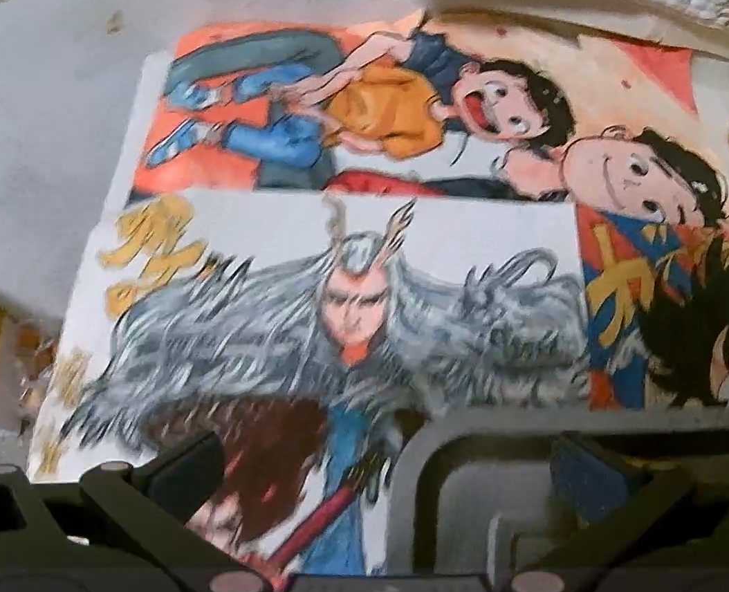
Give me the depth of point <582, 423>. about 20.1 centimetres
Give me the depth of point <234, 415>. about 20.8 centimetres
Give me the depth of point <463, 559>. about 18.8 centimetres
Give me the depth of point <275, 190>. about 26.6 centimetres
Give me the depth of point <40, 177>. about 46.6 centimetres
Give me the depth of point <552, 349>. about 22.6 centimetres
